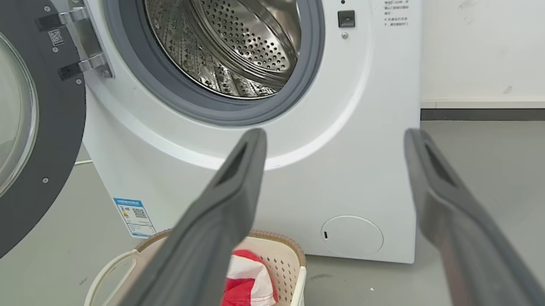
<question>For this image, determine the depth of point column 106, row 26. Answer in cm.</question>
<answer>57.9</answer>
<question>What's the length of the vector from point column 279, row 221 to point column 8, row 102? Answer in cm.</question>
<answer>44.4</answer>
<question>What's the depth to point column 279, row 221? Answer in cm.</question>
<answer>67.7</answer>
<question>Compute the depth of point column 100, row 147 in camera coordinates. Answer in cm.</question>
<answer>71.1</answer>
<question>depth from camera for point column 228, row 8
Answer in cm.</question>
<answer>88.1</answer>
